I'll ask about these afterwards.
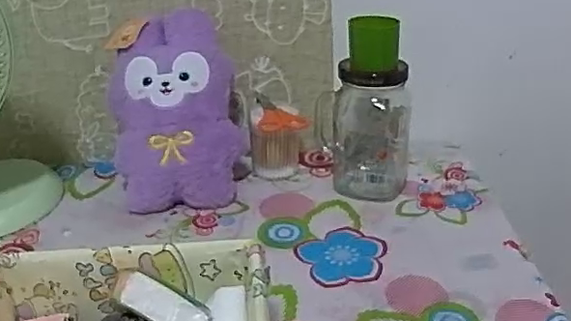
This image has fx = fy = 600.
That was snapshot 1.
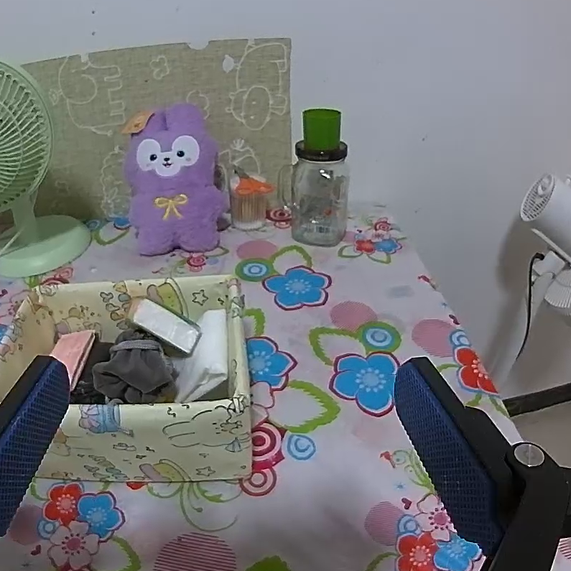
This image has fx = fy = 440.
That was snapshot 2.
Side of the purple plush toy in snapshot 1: left.
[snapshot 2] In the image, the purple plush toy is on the left.
